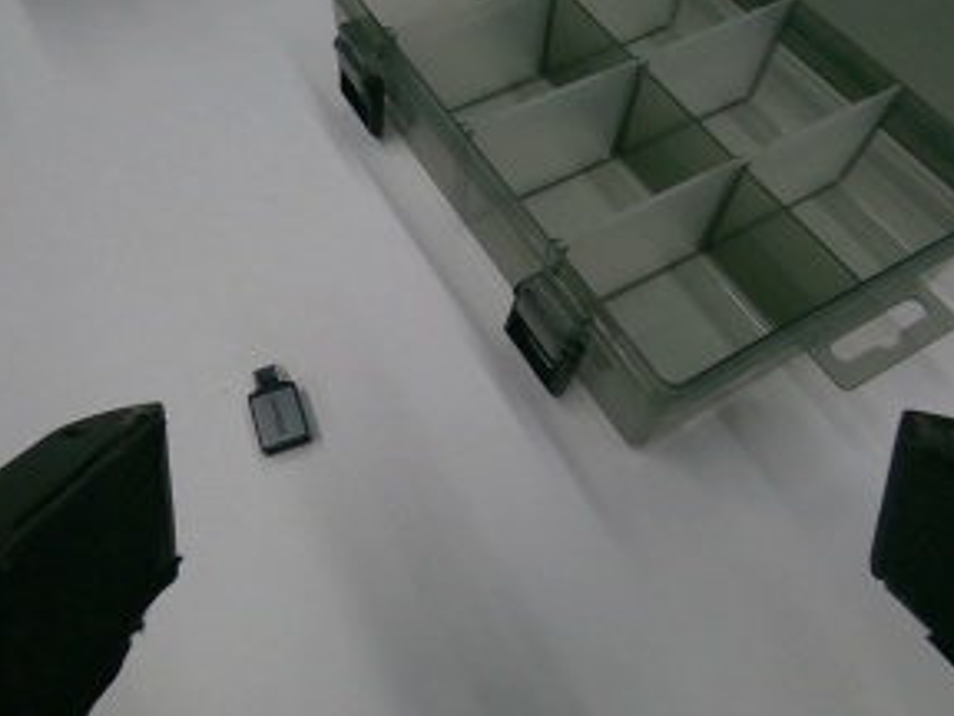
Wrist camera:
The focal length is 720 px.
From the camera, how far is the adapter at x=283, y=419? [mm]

approximately 205 millimetres

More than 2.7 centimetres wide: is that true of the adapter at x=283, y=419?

nope

